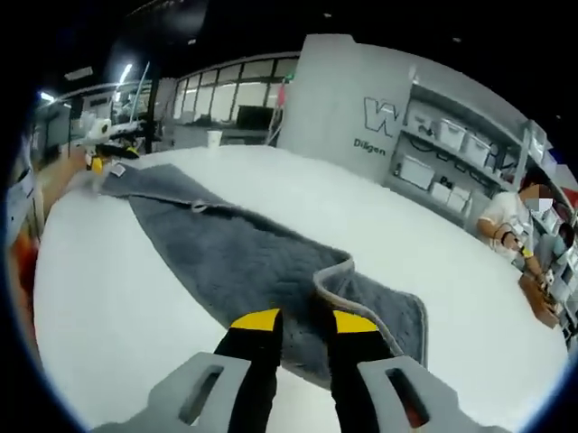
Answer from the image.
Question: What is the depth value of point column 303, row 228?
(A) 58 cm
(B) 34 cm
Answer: B

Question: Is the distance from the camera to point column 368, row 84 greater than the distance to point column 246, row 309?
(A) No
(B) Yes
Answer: B

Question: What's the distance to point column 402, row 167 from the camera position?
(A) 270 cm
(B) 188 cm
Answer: B

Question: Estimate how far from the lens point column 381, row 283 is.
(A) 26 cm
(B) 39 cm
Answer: A

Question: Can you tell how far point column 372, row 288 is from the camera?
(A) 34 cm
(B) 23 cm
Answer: B

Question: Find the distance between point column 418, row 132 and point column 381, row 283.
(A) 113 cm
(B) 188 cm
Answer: B

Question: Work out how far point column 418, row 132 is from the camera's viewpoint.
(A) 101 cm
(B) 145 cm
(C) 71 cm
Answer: B

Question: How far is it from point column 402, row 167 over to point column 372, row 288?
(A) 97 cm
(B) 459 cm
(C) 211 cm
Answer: C

